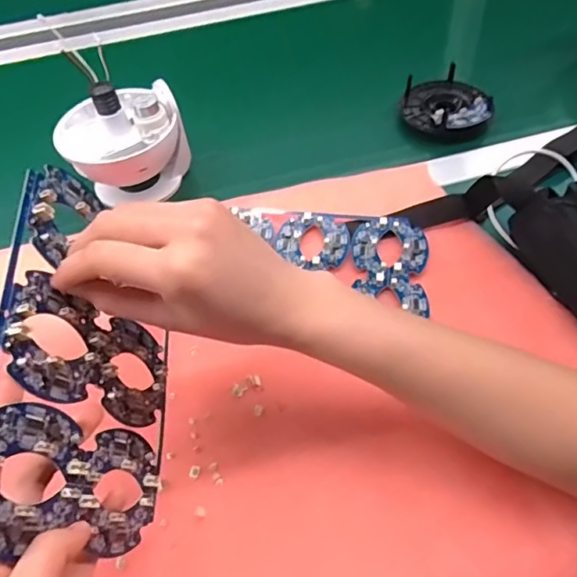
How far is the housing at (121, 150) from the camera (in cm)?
52.7
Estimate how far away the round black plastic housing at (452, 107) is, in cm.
59.1
